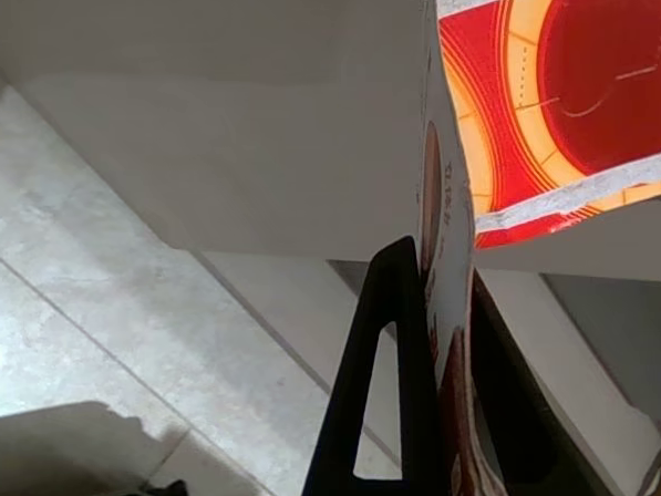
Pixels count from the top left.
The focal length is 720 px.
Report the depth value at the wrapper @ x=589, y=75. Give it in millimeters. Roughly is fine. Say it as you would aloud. One hundred thirty-five millimetres.
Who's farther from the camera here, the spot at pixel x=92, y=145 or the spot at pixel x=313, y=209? The spot at pixel x=92, y=145.
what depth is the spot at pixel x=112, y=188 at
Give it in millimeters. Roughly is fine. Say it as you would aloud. Seven hundred fifty-five millimetres.
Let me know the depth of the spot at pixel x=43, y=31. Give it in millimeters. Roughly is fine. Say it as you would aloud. Five hundred twenty-four millimetres.
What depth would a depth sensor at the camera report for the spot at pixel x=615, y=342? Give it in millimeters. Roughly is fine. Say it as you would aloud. Five hundred five millimetres.
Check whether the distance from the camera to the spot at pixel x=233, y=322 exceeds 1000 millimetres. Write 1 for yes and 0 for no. 0
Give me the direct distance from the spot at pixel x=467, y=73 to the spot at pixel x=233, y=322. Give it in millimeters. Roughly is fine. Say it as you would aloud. Seven hundred fifty-eight millimetres.
